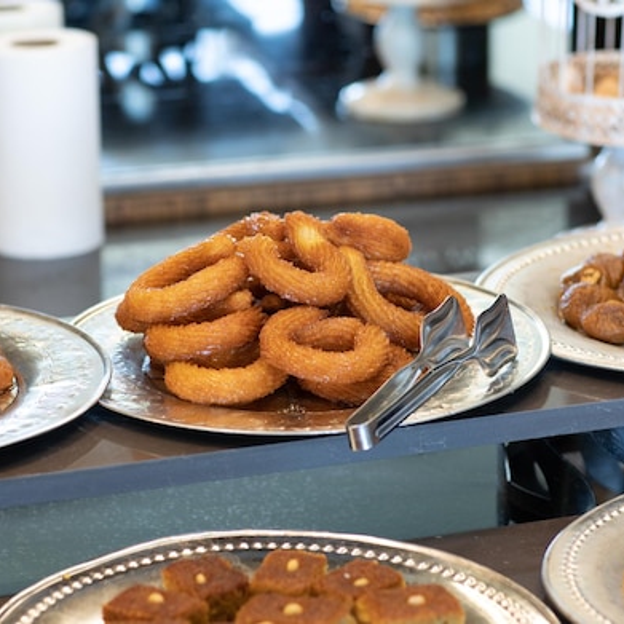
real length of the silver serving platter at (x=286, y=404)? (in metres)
That's around 0.40 m.

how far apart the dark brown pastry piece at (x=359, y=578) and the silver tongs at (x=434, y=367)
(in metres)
The distance is about 0.28 m.

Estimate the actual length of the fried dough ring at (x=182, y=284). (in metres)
About 0.12 m.

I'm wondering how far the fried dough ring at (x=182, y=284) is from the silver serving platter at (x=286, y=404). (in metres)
0.14 m

